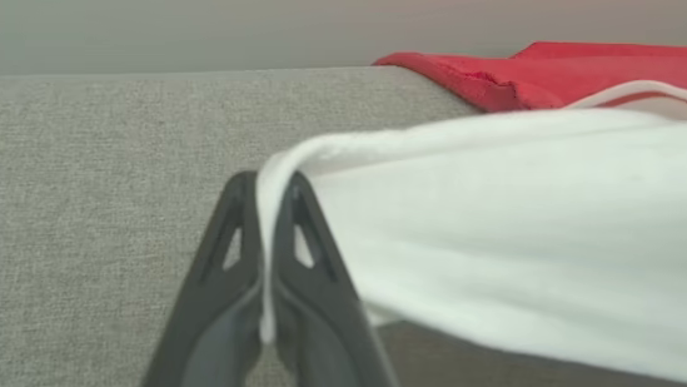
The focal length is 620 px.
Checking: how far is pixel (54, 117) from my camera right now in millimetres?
237 mm.
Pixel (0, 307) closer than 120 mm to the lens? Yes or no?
No.
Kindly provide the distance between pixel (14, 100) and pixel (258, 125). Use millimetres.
107 mm.
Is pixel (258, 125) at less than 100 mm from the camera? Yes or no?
No.
